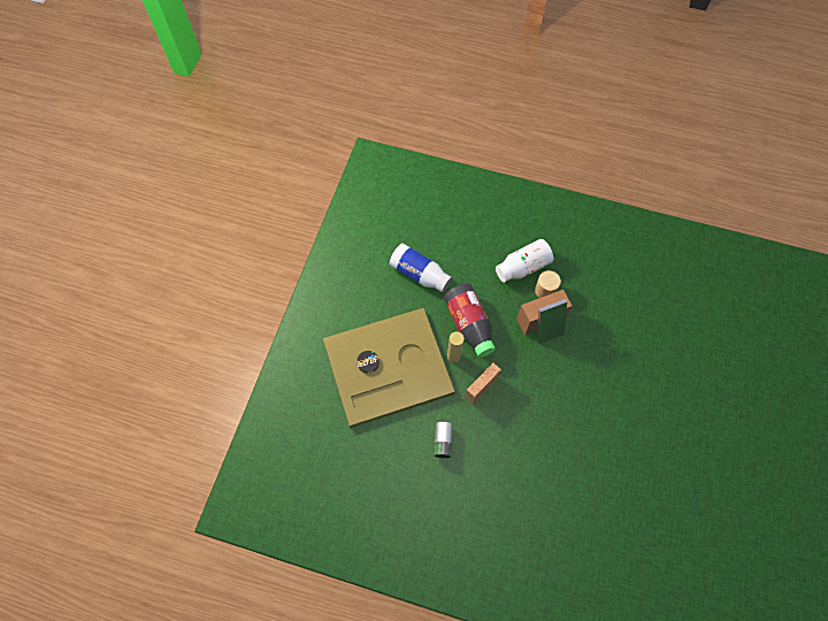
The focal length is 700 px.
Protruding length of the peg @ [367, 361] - 0.8 cm
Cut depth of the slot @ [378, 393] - 0.5 cm
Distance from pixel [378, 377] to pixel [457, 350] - 13.3 cm
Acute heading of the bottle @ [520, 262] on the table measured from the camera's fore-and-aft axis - 61 deg
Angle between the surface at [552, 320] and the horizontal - 74 deg
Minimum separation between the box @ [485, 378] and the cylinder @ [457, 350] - 4.9 cm
